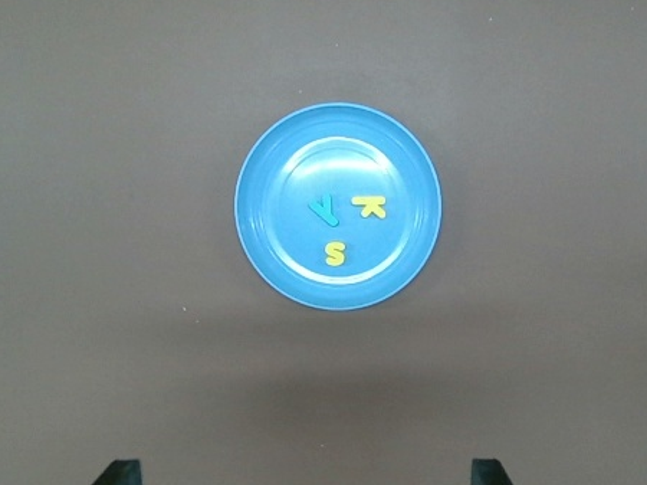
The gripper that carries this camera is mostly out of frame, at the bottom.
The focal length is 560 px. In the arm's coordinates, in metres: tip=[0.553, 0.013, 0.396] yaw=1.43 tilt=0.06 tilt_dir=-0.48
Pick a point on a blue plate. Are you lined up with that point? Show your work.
Blue plate: at (338, 206)
Going straight down, the gripper lands at: (341, 267)
Error right in the picture ≈ -0.001 m
Error up in the picture ≈ 0.059 m
Picture right, in the arm's axes = (cos(yaw), sin(yaw)) = (cos(1.43), sin(1.43)) = (0.140, 0.990)
Picture up, in the arm's axes = (-sin(yaw), cos(yaw)) = (-0.990, 0.140)
Move = error right × picture right + error up × picture up = -0.001 × (0.140, 0.990) + 0.059 × (-0.990, 0.140) = (-0.059, 0.007) m
Goal = tip + move = (0.553, 0.013) + (-0.059, 0.007) = (0.494, 0.020) m
Length of the move = √((-0.059)² + 0.007²) = 0.059 m
Lined up (within 0.02 m)? 0.059 ≥ 0.02, so no
